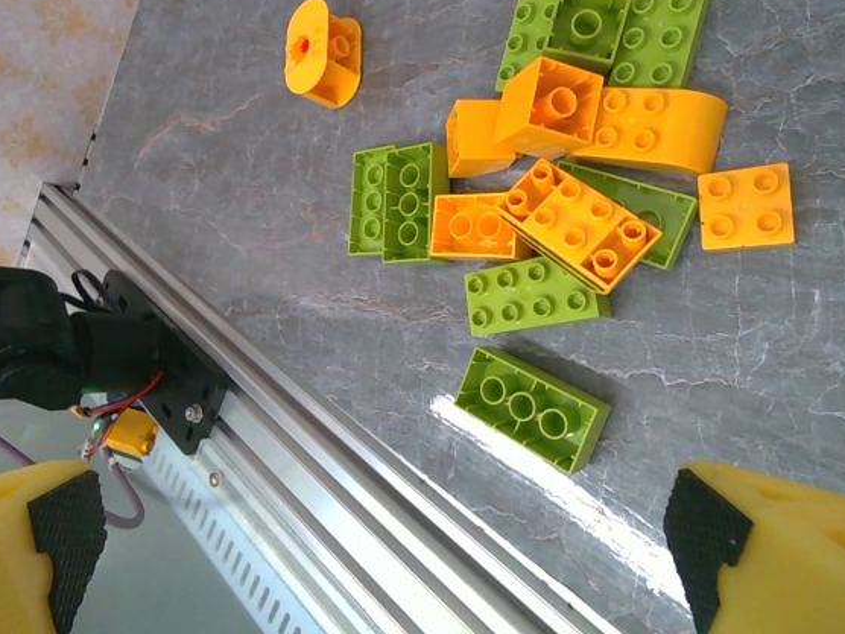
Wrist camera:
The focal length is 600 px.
- Sorting the orange brick near (745,204) and the green brick near (532,406) by pixel x in descending order, which comes first, the orange brick near (745,204) or the green brick near (532,406)?
- the orange brick
- If you crop this photo from the top edge downward, is the green brick near (532,406) the last of the two to be cut away, compared with the orange brick near (745,204)?
- yes
- Would moving the gripper leftward in the image take it from the orange brick near (745,204) toward the green brick near (532,406)?
- yes
- Taking image rows numbered from the top, is the row of the green brick near (532,406) minus the row of the orange brick near (745,204) negative or positive?
- positive
